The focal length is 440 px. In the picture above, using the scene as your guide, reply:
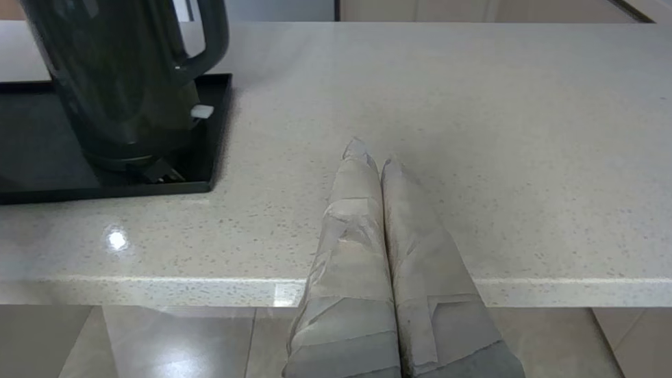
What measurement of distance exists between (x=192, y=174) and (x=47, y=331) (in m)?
1.04

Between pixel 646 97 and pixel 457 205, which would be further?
pixel 646 97

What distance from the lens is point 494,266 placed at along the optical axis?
1.196ft

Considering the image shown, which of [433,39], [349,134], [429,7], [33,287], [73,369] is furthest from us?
[429,7]

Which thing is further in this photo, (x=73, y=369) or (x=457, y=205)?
(x=73, y=369)

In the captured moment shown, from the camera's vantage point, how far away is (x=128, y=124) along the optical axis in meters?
0.43

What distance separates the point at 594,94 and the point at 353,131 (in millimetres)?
340

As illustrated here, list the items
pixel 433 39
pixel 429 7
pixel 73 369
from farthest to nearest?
pixel 429 7 → pixel 73 369 → pixel 433 39

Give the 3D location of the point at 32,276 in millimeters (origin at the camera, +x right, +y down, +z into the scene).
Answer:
(-245, 71, 355)

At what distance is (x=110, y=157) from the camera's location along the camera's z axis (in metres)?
0.45

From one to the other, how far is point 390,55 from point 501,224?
0.36m

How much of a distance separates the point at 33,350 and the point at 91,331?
16.2 cm

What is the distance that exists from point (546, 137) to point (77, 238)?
1.633ft

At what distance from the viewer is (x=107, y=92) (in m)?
0.41

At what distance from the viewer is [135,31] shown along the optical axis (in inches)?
15.64

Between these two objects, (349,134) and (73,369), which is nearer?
(349,134)

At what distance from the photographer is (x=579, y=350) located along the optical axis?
1.23m

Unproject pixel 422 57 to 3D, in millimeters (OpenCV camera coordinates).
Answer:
(130, -198, 670)

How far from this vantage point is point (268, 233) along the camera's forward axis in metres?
0.39

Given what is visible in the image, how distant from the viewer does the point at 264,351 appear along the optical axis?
1198mm

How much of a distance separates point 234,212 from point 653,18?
96.6 centimetres

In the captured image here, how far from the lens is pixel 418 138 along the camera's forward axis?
0.51 m

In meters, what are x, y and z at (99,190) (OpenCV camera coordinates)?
(-0.223, 0.002, 0.417)
